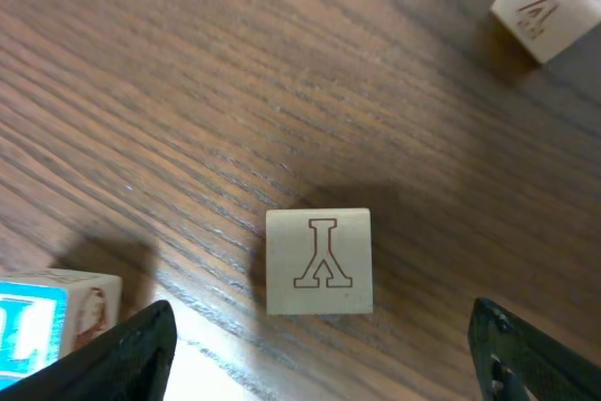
- the blue block at (13, 311) vs the white block at (548, 22) gripper proximity: The blue block
